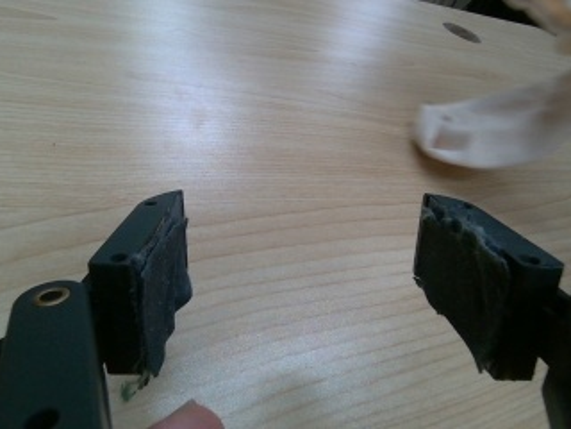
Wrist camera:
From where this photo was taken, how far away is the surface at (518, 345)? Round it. Approximately 3 inches.
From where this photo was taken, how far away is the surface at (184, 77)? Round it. Approximately 8 inches.
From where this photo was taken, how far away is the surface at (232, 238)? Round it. Approximately 6 inches.
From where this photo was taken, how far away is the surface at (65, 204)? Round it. Approximately 5 inches.
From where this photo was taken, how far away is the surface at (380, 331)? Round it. Approximately 6 inches.
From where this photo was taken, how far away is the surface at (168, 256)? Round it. Approximately 3 inches.
